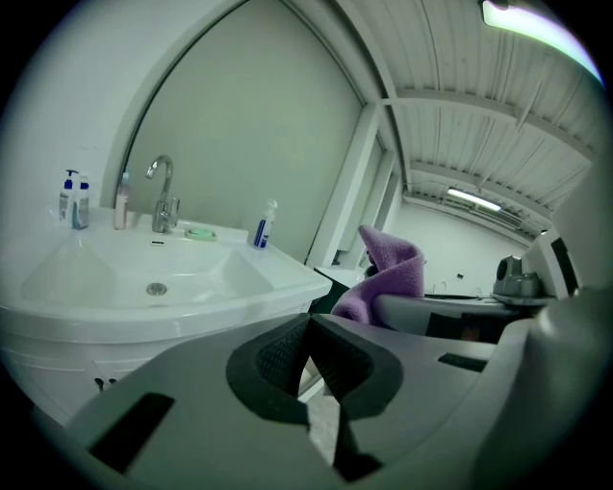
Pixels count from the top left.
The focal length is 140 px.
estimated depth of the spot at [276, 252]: 68.9 centimeters
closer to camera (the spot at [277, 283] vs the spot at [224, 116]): the spot at [277, 283]
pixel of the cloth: [391, 271]
